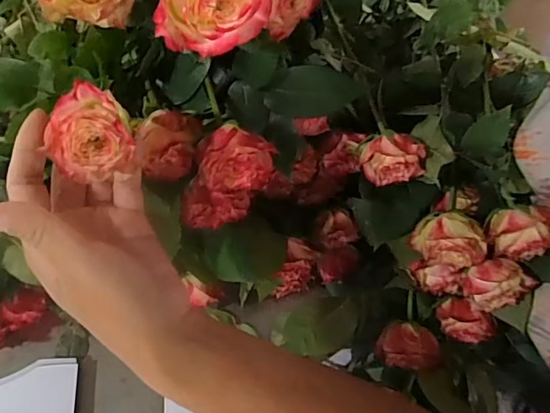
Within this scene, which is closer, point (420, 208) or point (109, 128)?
point (109, 128)

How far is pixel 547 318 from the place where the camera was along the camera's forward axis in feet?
1.243

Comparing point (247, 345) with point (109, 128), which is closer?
point (109, 128)

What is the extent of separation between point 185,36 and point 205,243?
8.16 inches

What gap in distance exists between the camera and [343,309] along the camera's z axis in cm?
39.3

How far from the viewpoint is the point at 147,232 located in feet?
0.861

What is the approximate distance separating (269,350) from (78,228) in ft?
0.404

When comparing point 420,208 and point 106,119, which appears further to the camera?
point 420,208

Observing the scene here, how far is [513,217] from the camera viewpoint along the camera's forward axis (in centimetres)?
35.3

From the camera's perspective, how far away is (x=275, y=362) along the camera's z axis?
262mm

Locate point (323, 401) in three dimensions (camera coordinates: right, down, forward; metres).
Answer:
(0.026, 0.105, 0.257)

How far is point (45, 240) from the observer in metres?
0.200

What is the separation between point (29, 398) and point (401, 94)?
40.1cm

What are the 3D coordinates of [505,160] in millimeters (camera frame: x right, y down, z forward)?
(179, -36, 383)

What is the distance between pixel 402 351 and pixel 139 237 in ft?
0.751

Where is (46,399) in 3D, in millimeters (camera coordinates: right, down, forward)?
(-187, 158, 375)

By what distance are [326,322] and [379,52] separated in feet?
1.003

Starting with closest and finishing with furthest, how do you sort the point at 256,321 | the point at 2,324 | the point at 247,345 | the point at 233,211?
the point at 247,345, the point at 233,211, the point at 2,324, the point at 256,321

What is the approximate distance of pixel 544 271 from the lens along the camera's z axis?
1.243ft

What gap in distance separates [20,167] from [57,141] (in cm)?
2.4

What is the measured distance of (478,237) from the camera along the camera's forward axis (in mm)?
351

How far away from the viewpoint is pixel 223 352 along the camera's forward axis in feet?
0.812

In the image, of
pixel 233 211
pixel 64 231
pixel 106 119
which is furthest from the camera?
pixel 233 211
